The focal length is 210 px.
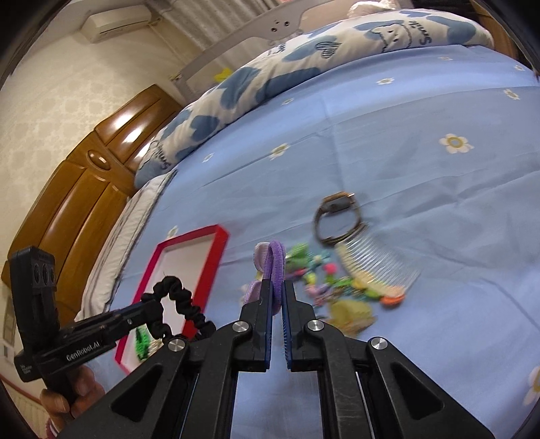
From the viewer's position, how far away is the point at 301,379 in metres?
0.15

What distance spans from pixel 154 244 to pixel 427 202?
594 mm

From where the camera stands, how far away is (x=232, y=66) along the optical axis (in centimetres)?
116.6

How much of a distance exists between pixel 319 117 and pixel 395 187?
0.931 feet

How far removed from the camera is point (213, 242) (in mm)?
304

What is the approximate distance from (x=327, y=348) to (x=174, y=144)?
3.235 feet

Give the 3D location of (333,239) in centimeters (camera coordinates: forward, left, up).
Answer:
(21.5, -6.3, -0.9)

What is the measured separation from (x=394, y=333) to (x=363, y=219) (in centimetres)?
12.5

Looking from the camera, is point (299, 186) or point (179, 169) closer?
point (299, 186)

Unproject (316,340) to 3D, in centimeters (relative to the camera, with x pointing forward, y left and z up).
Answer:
(6.8, -1.5, -4.0)

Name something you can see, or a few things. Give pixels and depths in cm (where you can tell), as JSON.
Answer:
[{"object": "clear comb", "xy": [377, 267]}, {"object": "purple tie", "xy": [275, 267]}, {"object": "watch", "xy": [338, 215], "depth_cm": 23.8}, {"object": "yellow clip", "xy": [351, 312], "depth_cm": 13.5}]

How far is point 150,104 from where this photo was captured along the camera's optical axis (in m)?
1.15

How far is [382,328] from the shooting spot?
0.456 ft

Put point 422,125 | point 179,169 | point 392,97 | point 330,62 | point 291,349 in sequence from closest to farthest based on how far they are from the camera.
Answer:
point 291,349 → point 422,125 → point 392,97 → point 330,62 → point 179,169

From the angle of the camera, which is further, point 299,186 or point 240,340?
point 299,186

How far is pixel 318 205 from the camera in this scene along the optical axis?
263 millimetres

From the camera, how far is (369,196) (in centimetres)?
22.5

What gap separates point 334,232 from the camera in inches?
8.93
